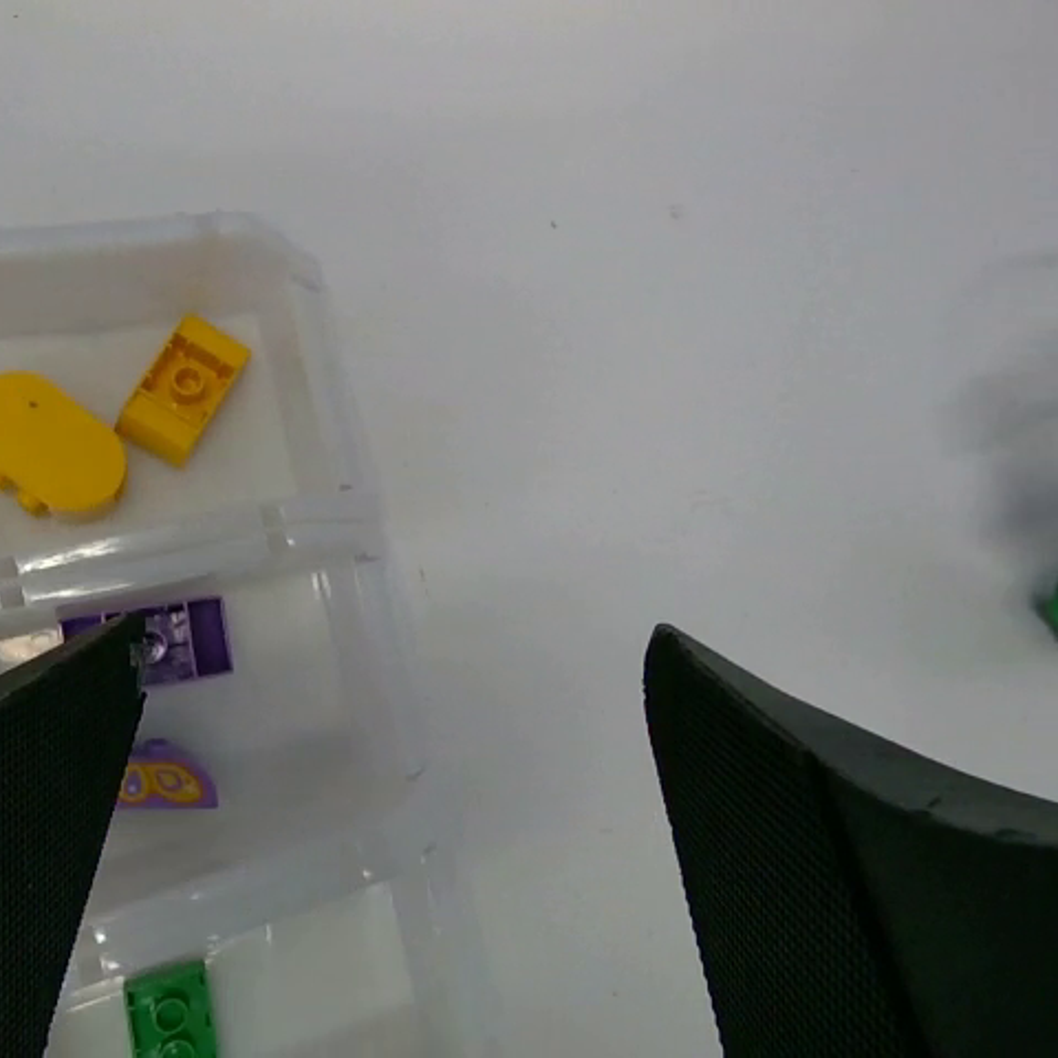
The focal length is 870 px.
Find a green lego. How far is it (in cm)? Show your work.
Position in the image: (170, 1015)
Opposite edges: (127, 1019), (213, 1007)
Size in the image = √((213 - 127)² + (1019 - 1007)²) = 87 px
Real size ≈ 3.2 cm
Distance from the camera = focal length × real size / size in the image = 870 × 3.2 / 87 = 32.0 cm
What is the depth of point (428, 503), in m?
0.415
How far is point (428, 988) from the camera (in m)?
0.382
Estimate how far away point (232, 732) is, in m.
0.368
